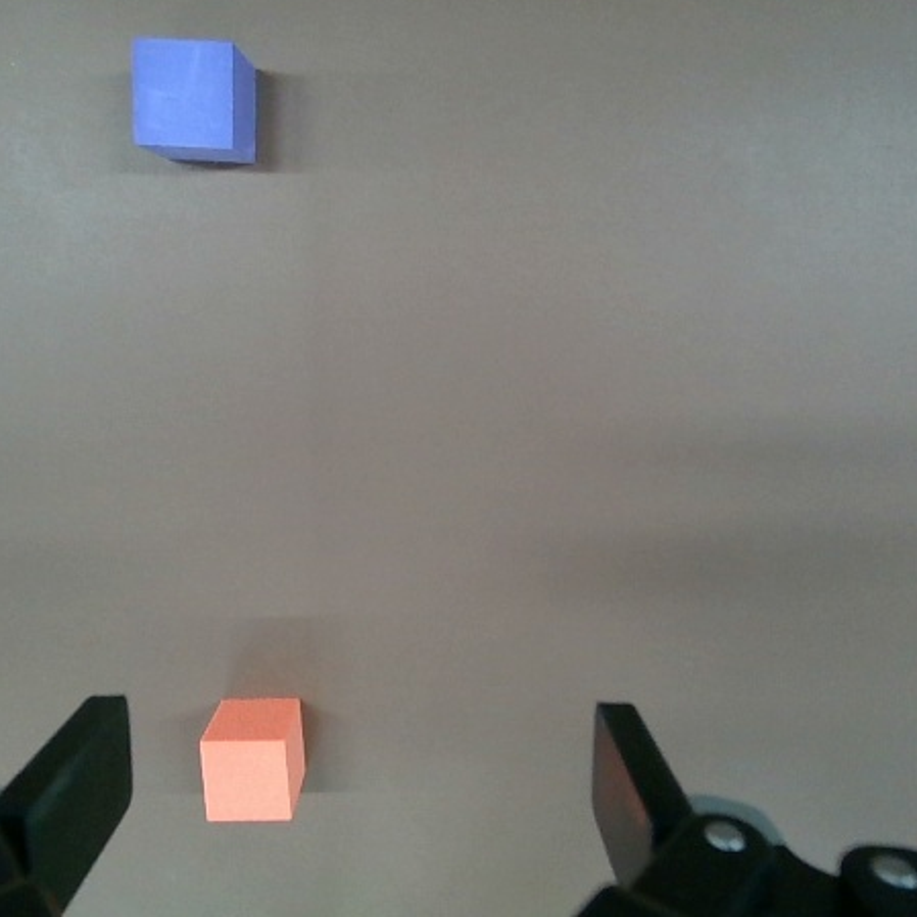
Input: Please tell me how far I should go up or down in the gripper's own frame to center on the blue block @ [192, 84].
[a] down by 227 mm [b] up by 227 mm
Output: b
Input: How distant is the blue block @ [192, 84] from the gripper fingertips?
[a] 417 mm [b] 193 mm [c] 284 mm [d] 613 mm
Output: a
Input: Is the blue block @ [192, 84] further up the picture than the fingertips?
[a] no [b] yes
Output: b
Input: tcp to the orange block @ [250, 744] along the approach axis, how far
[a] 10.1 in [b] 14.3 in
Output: b
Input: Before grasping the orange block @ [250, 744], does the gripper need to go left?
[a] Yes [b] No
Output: a
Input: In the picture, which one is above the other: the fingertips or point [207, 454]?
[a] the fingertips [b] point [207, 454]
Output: b
